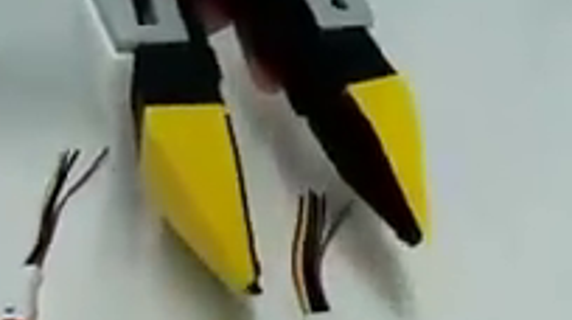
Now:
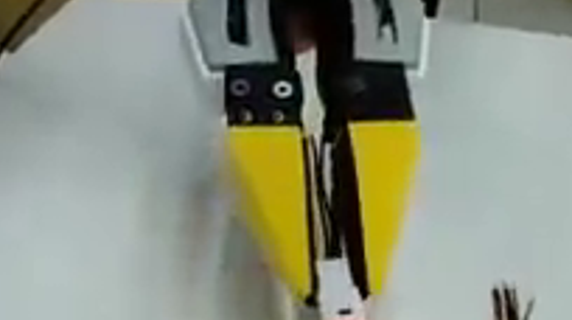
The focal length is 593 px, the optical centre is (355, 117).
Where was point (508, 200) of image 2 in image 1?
hidden
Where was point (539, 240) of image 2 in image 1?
hidden
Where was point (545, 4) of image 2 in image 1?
out of view
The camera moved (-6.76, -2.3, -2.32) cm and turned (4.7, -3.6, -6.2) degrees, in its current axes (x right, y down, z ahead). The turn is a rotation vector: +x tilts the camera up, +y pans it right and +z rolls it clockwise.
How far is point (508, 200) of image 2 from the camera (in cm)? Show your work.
Match in image 1: hidden, so can't triangulate
Estimated depth ~ 31.6 cm
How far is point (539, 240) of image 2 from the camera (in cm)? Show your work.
Match in image 1: hidden, so can't triangulate
Estimated depth ~ 28.5 cm
